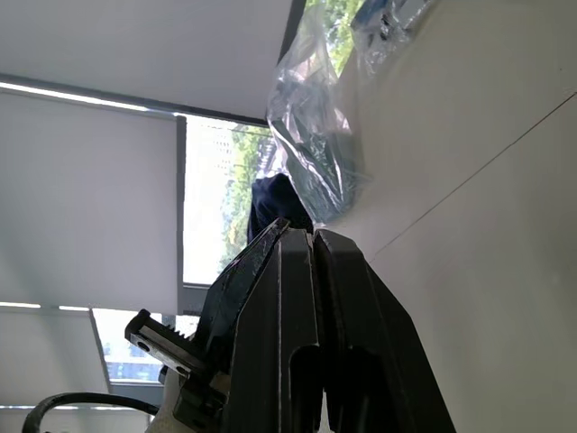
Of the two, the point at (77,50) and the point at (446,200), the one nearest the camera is the point at (446,200).
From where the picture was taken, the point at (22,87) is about nine hundred seventy-one millimetres away.
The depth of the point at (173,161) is one thousand one hundred ninety millimetres.
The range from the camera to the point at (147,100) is one thousand twenty-two millimetres.
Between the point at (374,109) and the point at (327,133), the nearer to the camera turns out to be the point at (374,109).
